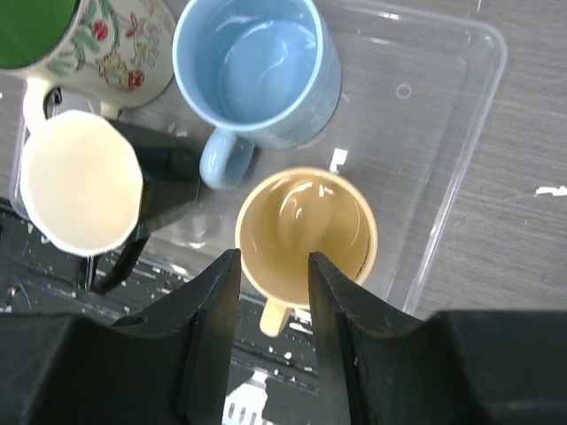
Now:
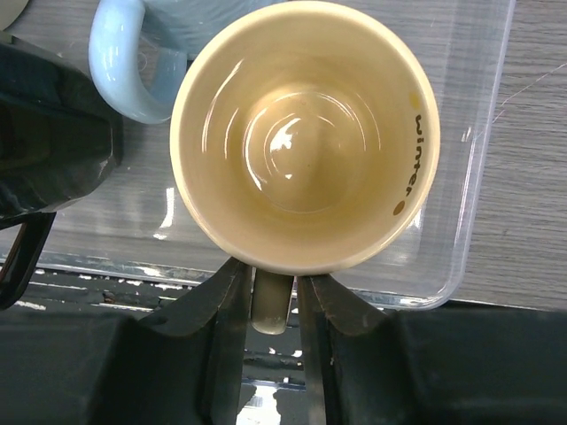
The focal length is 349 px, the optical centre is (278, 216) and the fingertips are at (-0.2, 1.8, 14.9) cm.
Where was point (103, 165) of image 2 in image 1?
[187, 205]
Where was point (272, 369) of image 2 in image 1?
[268, 362]
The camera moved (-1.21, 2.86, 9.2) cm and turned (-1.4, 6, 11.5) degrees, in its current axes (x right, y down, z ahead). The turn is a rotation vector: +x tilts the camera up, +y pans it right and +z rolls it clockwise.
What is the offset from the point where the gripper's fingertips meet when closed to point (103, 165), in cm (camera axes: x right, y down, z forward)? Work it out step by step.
In image 1: (187, 205)
Lens distortion: small
Corrected for the turn = (187, 205) rotated by (1.4, -6, -11.5) degrees = (146, 219)
Parallax in y = 219 - 165 = 54 px
Pixels from centre = 219 - 216 = 3 px
Depth = (focal length * move down - pixels from centre * move ahead) / parallax = (349 * 2.86 - 3 * 9.2) / 54 = (998.14 - 27.6) / 54 = 970.54 / 54 = 18.0 cm
Right of the camera = (x - centre x) * depth / focal length = (103 - 278) * 18.0 / 349 = -9.0 cm
Down from the camera = (y - centre y) * depth / focal length = (165 - 216) * 18.0 / 349 = -2.6 cm
Offset = (right, down, depth) - fingertips = (-9.0, -2.6, 18.0) - (-0.2, 1.8, 14.9) = (-8.8, -4.4, 3.1) cm
Between the fingers? no
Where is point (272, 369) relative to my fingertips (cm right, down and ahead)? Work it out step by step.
In image 1: (268, 362)
Lens distortion: small, but there's too little parallax to triangulate reliably
Depth by eye: about 22.0 cm
Right of the camera = (x - centre x) * depth / focal length = (272 - 278) * 22.0 / 349 = -0.4 cm
Down from the camera = (y - centre y) * depth / focal length = (369 - 216) * 22.0 / 349 = 9.6 cm
Offset = (right, down, depth) - fingertips = (-0.4, 9.6, 22.0) - (-0.2, 1.8, 14.9) = (-0.2, 7.8, 7.1) cm
Between the fingers? no
